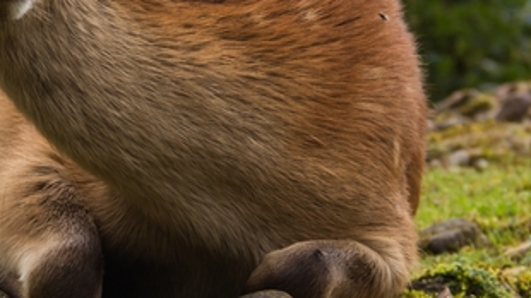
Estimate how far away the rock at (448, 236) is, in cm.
655.5
